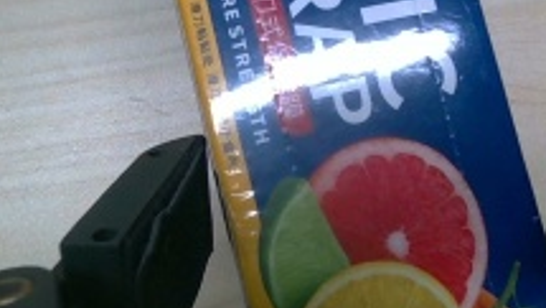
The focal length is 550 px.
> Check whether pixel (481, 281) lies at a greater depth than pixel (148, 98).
nope
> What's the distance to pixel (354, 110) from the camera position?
9.0 cm
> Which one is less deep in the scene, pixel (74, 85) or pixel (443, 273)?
pixel (443, 273)
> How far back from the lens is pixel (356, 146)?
8.9 cm
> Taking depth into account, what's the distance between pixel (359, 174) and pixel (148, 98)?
7.2 cm
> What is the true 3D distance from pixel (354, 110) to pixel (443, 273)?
3.0 cm
